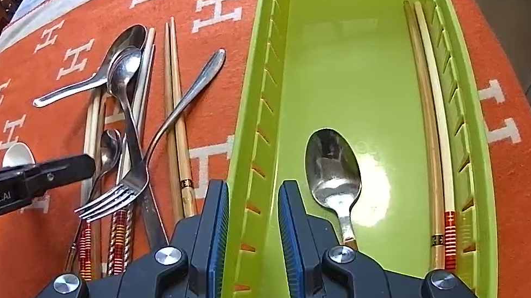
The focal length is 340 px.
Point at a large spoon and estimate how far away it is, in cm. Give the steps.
Position in the image: (330, 160)
Endpoints: (312, 195), (361, 184)
Size in the image = √((361 − 312)² + (195 − 184)²) = 50 px
Real size ≈ 2.7 cm
Distance = focal length × real size ÷ size in the image = 340 × 2.7 ÷ 50 = 18.4 cm
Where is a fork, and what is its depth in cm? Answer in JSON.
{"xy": [133, 184], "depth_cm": 21.4}
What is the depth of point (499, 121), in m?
0.161
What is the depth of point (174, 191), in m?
0.207
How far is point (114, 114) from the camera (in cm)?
27.0
